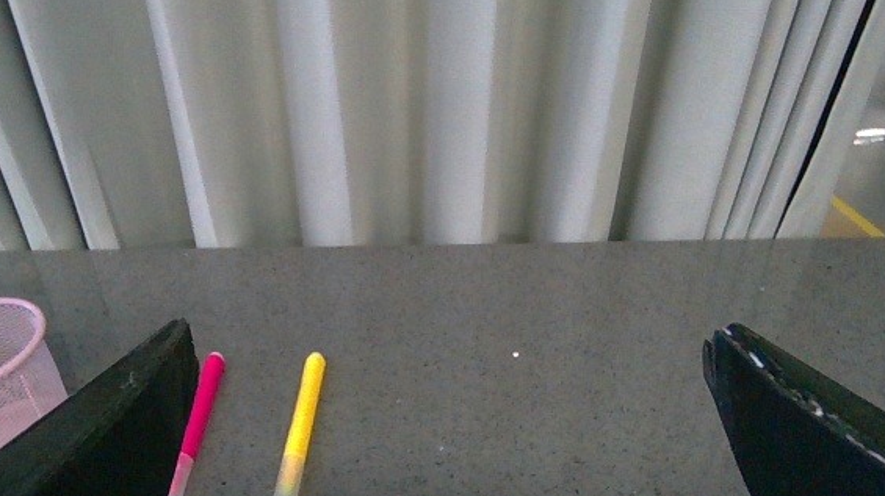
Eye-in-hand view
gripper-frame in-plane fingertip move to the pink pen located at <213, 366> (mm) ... 150 to the left, 293 down
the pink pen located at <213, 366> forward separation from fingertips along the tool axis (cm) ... 28.7
